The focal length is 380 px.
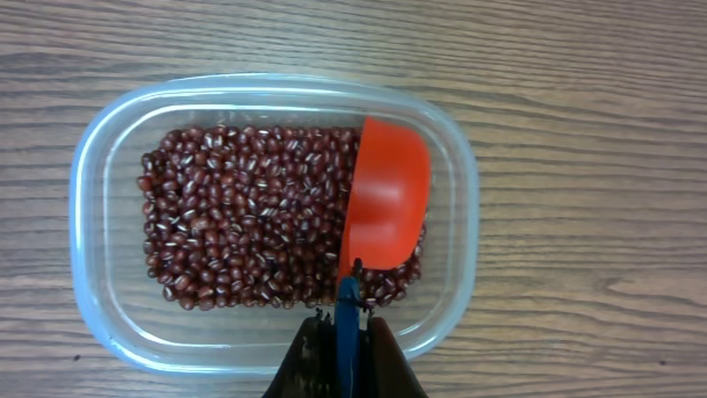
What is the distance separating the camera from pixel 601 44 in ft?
0.799

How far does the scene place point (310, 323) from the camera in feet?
0.278

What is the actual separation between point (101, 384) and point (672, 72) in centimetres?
41.0

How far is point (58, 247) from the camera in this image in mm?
204

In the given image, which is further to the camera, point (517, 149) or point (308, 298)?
point (517, 149)

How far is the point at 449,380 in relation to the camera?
24.4cm

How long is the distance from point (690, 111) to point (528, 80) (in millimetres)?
125

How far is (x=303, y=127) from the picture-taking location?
185mm

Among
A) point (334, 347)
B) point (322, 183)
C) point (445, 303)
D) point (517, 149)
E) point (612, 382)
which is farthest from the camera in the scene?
point (612, 382)

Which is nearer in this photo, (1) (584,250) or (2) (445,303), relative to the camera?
(2) (445,303)

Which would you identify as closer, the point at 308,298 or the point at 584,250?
the point at 308,298

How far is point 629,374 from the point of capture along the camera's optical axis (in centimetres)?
26.5

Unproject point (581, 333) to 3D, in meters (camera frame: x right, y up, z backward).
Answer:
(0.157, -0.093, -0.257)

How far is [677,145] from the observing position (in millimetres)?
257

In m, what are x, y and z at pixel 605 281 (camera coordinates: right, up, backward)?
(0.174, -0.057, -0.257)

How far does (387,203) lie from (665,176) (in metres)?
0.234

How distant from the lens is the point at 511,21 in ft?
0.764

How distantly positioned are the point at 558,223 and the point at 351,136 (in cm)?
15.8

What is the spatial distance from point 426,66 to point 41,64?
20.9 centimetres

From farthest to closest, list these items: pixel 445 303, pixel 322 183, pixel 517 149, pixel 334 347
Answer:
pixel 517 149
pixel 322 183
pixel 445 303
pixel 334 347

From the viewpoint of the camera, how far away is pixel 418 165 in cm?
14.9

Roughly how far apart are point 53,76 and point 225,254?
132mm

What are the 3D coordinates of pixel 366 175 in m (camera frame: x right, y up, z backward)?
(0.005, 0.009, -0.145)
